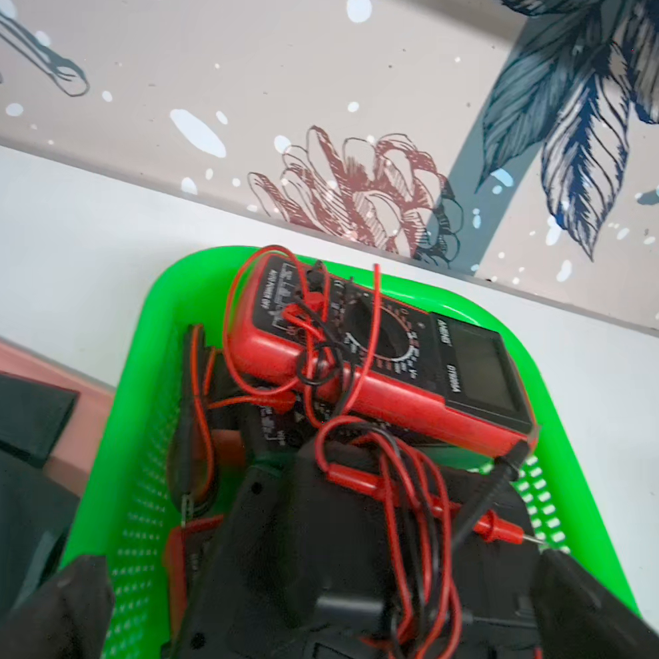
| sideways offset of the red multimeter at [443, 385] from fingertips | 0.070 m right. |
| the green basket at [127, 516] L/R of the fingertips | Left. |
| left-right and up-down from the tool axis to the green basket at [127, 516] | 0.084 m left, 0.072 m down. |
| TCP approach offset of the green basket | 0.075 m. |
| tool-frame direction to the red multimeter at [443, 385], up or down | Down. |
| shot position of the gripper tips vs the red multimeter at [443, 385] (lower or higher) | Lower. |
